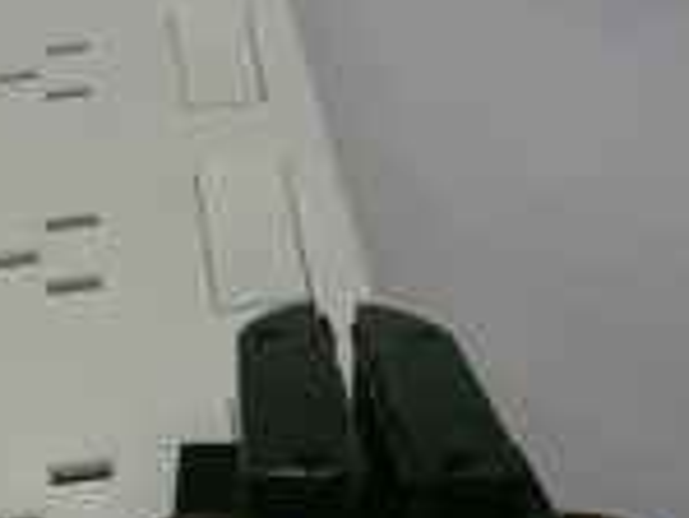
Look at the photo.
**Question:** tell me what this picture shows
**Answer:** it's a close, slightly blurry view of a white panel with small slots and thin rectangular outlines, with black gripper jaws in front and a plain grey surface to the right.

**Question:** If you measured from the camera, would the point at (x=20, y=247) or the point at (x=635, y=131) be closer?
**Answer:** the point at (x=20, y=247)

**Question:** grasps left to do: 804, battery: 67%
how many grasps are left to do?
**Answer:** 804 grasps

**Question:** How far is the point at (x=43, y=478) from where the picture was taken?
**Answer:** 120 millimeters

**Question:** What's the depth of the power strip seen at (x=34, y=233) in this frame?
**Answer:** 148 millimeters

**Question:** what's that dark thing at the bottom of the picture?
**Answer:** a black two-fingered gripper

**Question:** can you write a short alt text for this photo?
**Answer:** a black gripper hovers over a white slotted panel lying on a plain grey surface.

